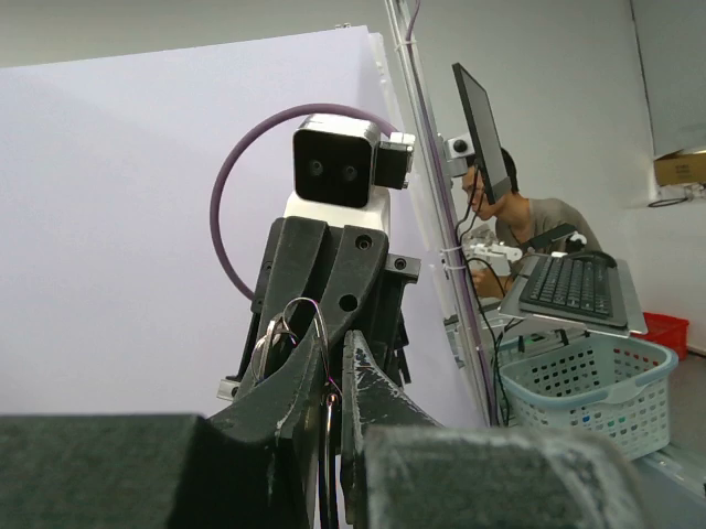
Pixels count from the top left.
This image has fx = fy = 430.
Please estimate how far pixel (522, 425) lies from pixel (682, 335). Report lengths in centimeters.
About 213.7 centimeters
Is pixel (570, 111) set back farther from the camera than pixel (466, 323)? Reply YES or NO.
YES
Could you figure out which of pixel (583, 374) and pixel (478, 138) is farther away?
Pixel (583, 374)
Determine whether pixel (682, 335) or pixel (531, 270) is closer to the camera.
Pixel (531, 270)
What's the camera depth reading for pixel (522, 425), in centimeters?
About 80.1 centimeters
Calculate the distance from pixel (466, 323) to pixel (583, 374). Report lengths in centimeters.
About 32.5 centimeters
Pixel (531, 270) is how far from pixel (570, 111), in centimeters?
About 189.3 centimeters
